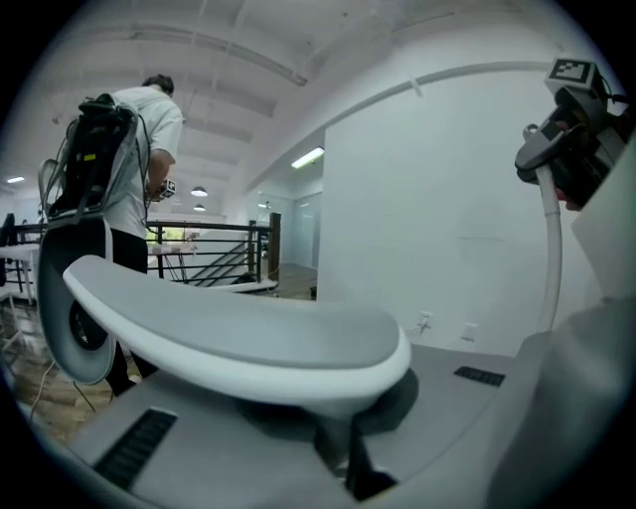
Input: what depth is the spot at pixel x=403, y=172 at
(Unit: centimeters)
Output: 85.2
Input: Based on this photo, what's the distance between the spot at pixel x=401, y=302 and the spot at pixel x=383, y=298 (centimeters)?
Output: 13.7
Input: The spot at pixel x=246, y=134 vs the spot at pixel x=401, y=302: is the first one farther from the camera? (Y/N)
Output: Y
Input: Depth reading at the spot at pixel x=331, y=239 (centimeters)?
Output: 134.7
